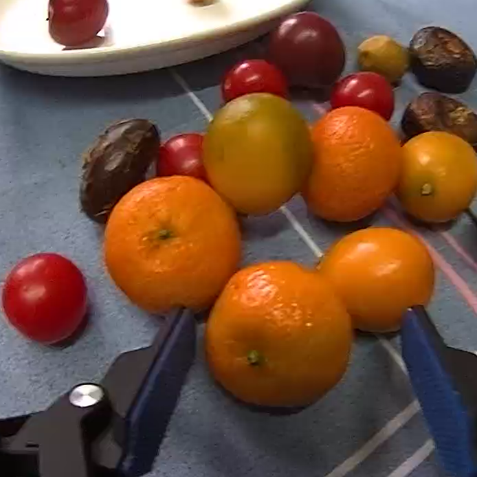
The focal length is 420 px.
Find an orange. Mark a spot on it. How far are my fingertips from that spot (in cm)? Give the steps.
Where the fingertips would meet: pixel (295, 318), depth ~ 13.1 cm
Orange: pixel (279, 335), depth ~ 10.4 cm
Forward = object depth - fingertip depth = 10.4 - 13.1 = -2.7 cm
Right of the fingertips ~ -0.4 cm
Down from the fingertips ~ -0.3 cm
Total distance = sqrt(forward**2 + right**2 + down**2) = sqrt((-2.7)**2 + (-0.4)**2 + (-0.3)**2) = 2.7 cm
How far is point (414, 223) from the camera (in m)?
0.170
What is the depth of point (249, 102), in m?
0.136
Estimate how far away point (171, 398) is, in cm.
9.0
